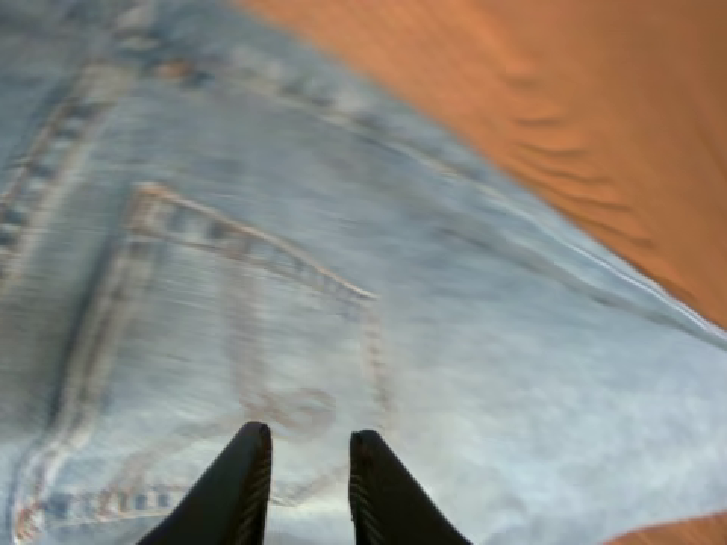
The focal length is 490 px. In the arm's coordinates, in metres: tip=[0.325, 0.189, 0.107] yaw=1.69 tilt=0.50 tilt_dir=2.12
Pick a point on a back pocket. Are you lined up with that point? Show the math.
Back pocket: at (229, 333)
Where the gripper would land: (180, 290)
Error right in the picture ≈ 0.020 m
Error up in the picture ≈ -0.021 m
Picture right, in the arm's axes = (cos(yaw), sin(yaw)) = (cos(1.69), sin(1.69)) = (-0.119, 0.993)
Picture up, in the arm's axes = (-sin(yaw), cos(yaw)) = (-0.993, -0.119)
Move = error right · picture right + error up · picture up = 0.020 · (-0.119, 0.993) + (-0.021) · (-0.993, -0.119) = (0.018, 0.022) m
Goal = tip + move = (0.325, 0.189) + (0.018, 0.022) = (0.343, 0.211) m
Length of the move = √(0.018² + 0.022²) = 0.028 m
Lined up (within 0.02 m)? 0.028 ≥ 0.02, so no
